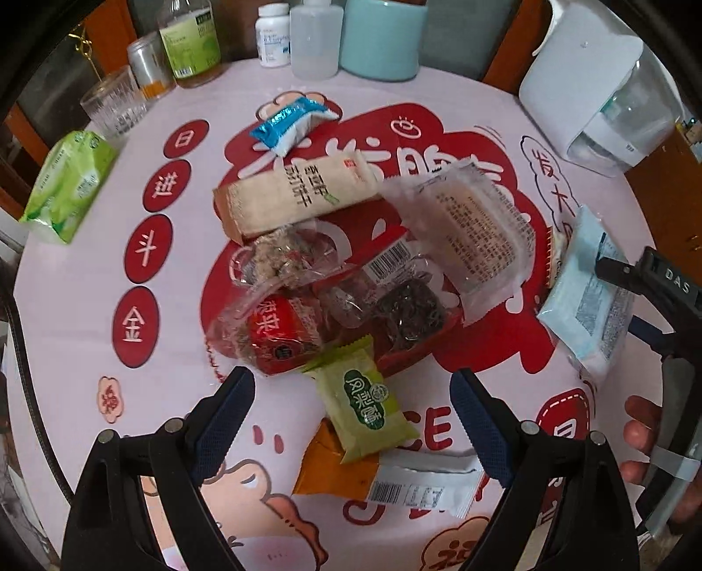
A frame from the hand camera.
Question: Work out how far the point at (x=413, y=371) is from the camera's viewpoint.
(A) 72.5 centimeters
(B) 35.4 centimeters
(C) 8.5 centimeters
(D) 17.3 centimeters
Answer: D

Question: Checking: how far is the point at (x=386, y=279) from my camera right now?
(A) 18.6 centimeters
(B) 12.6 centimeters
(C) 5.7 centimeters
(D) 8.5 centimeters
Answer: A

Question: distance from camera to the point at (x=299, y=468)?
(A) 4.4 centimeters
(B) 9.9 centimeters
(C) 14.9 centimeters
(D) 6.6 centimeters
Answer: C

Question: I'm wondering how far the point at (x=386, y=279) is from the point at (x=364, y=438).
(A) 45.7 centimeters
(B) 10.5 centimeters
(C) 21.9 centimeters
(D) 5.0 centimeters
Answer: B

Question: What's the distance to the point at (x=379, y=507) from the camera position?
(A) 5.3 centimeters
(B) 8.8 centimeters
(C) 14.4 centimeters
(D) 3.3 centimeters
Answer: C

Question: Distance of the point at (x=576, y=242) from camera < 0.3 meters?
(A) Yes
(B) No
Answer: A

